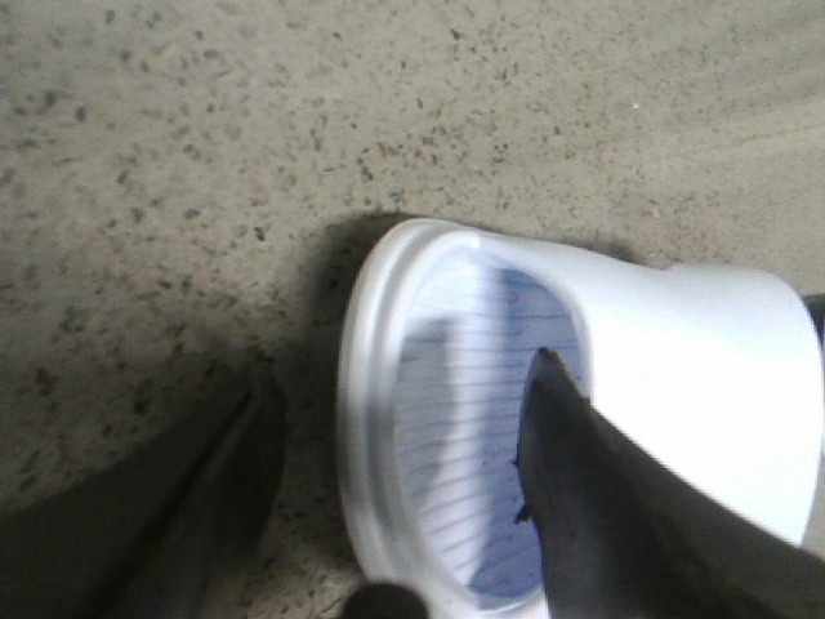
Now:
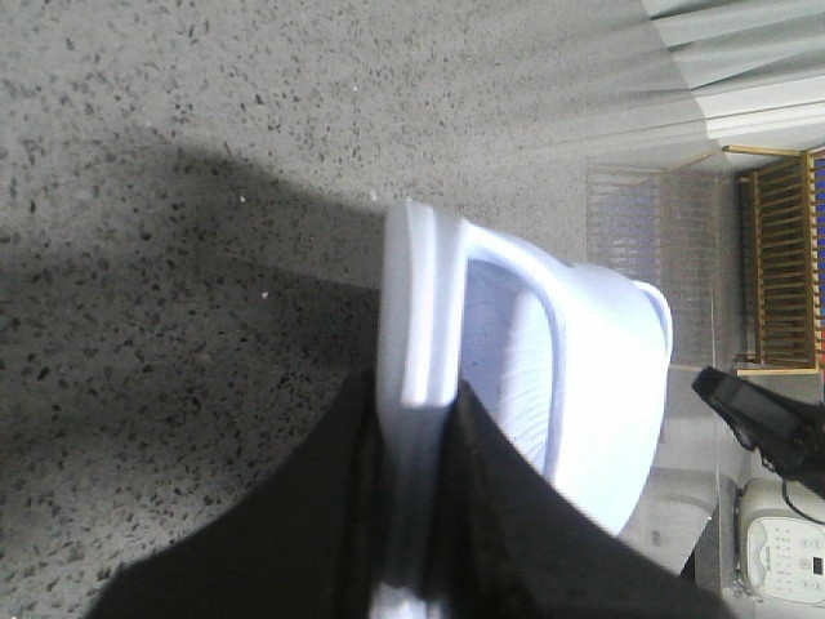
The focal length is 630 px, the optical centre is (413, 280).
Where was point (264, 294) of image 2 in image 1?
hidden
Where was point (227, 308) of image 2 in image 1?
hidden
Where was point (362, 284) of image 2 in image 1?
hidden
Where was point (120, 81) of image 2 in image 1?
[457, 131]
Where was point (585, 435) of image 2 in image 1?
out of view
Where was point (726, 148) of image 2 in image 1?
out of view
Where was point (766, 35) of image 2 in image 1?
out of view
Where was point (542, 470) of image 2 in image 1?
out of view
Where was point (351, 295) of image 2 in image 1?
hidden
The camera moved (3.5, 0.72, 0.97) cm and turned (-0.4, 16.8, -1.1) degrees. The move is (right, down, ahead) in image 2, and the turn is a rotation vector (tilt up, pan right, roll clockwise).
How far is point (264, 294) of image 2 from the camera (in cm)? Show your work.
Match in image 1: hidden, so can't triangulate
Depth by eye ≈ 19.7 cm
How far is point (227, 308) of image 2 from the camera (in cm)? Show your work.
Match in image 1: hidden, so can't triangulate
Depth by eye ≈ 18.3 cm
